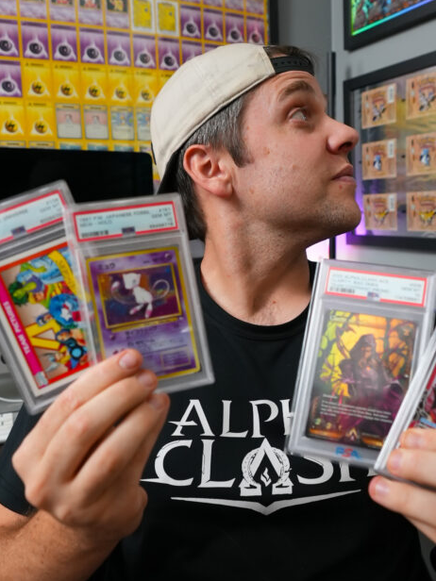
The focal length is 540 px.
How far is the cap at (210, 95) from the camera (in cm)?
64.1
